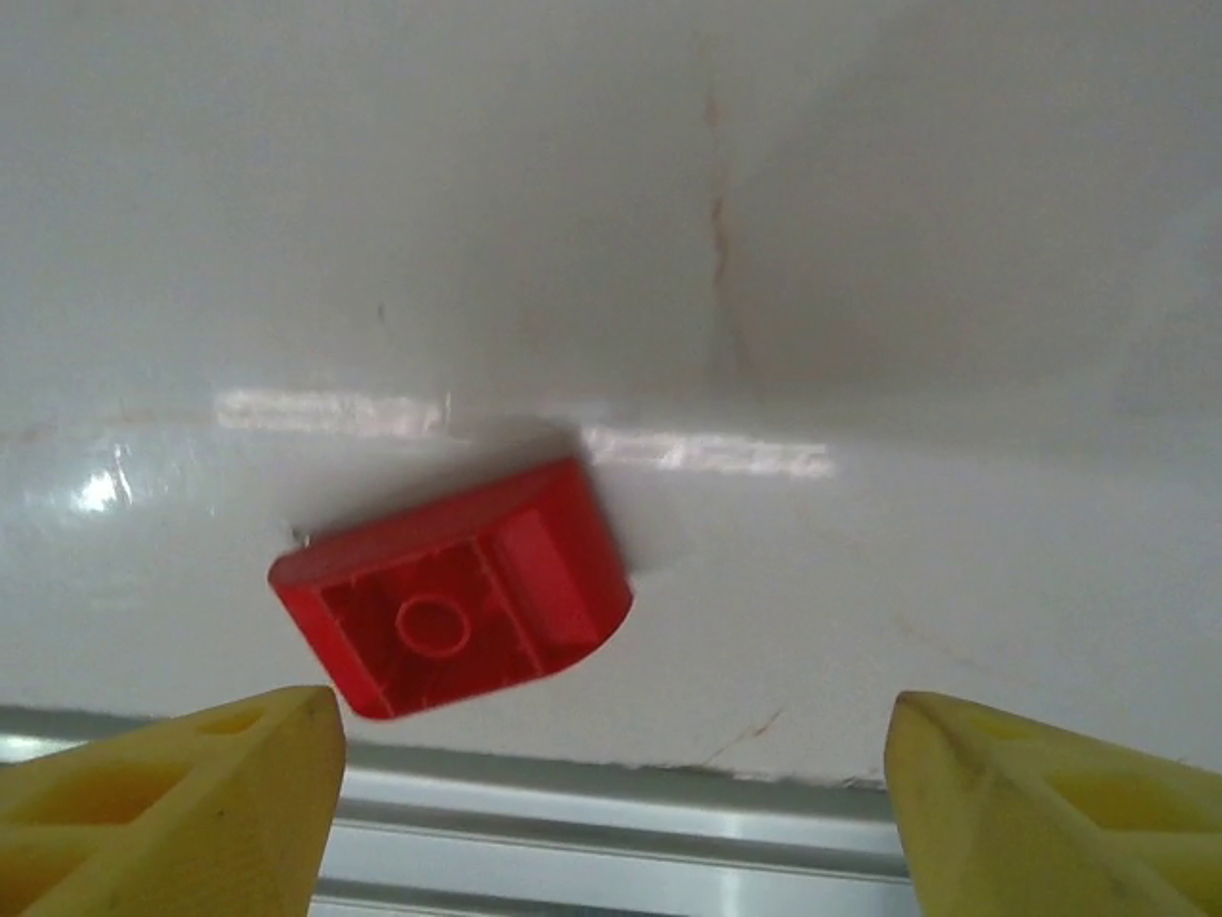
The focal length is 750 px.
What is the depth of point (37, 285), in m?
0.133
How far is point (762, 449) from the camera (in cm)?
13.9
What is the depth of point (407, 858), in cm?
18.3
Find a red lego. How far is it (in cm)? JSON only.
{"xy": [482, 591], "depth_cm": 12.8}
